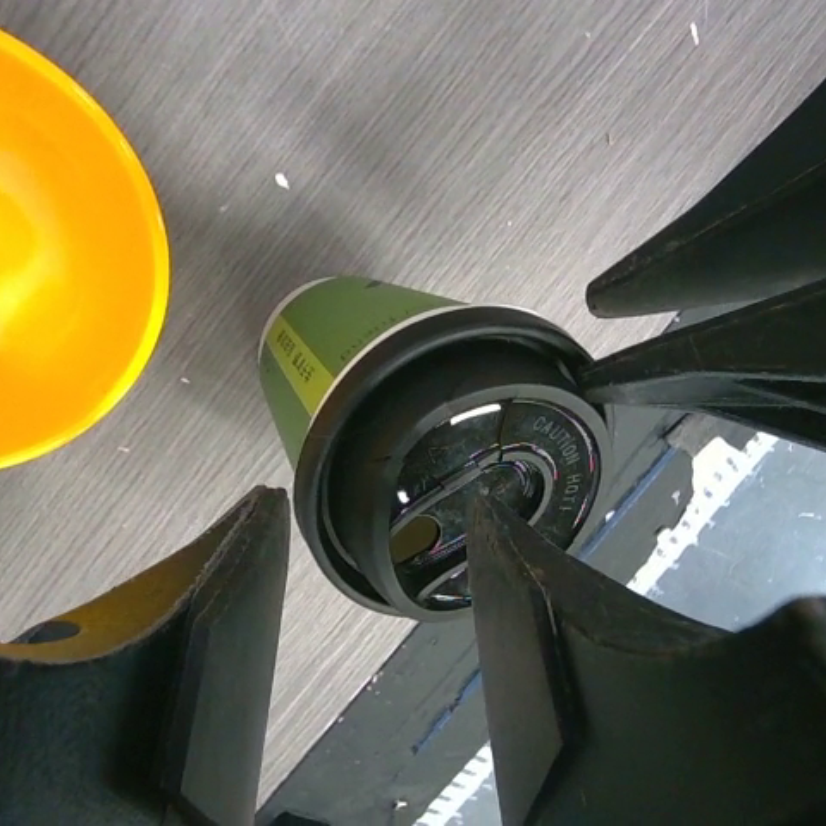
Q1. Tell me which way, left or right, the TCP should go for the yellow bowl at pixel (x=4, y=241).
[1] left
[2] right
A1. 1

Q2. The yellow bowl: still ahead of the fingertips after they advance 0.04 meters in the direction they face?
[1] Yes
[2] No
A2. 1

